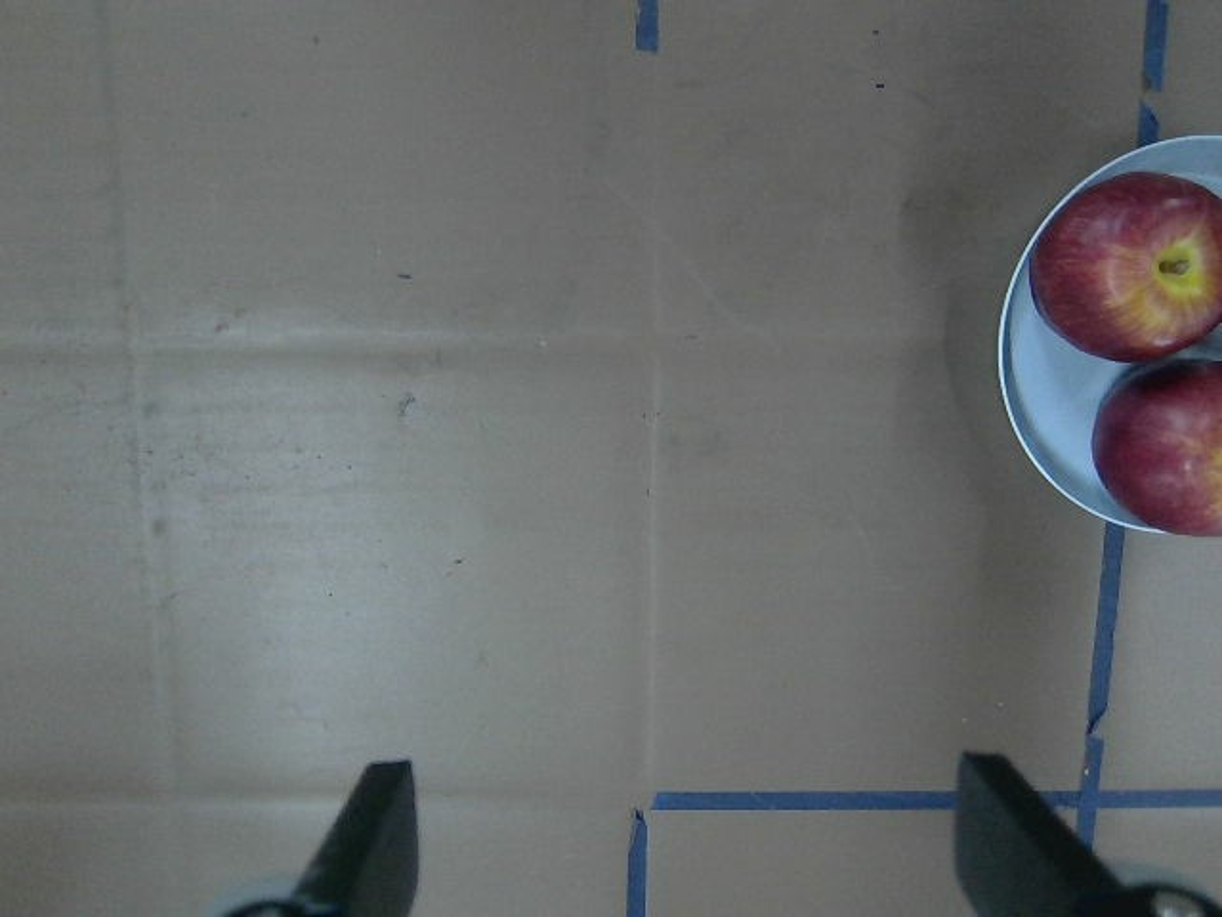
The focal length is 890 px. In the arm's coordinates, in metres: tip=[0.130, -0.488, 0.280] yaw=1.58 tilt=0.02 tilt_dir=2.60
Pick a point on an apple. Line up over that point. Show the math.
Apple: pixel (1127, 262)
Where the gripper would land: (637, 528)
Error right in the picture ~ 0.197 m
Error up in the picture ~ 0.117 m
Picture right, in the arm's axes = (cos(yaw), sin(yaw)) = (cos(1.58), sin(1.58)) = (-0.009, 1.000)
Picture up, in the arm's axes = (-sin(yaw), cos(yaw)) = (-1.000, -0.009)
Move = error right * picture right + error up * picture up = 0.197 * (-0.009, 1.000) + 0.117 * (-1.000, -0.009) = (-0.119, 0.196) m
New position = tip + move = (0.130, -0.488) + (-0.119, 0.196) = (0.011, -0.292) m
Length of the move = sqrt((-0.119)**2 + 0.196**2) = 0.229 m
Lined up before moving (within 0.02 m)? 0.229 >= 0.02, so no
